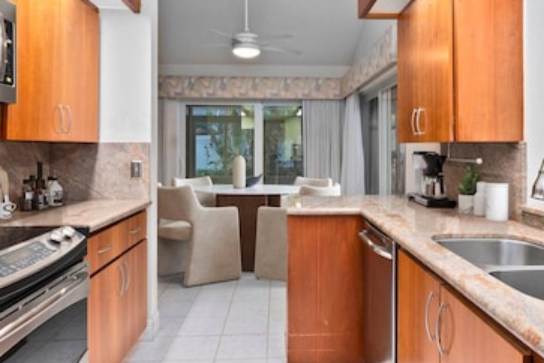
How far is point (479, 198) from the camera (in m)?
2.33
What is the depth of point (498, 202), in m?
2.18
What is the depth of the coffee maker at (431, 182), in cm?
283.8
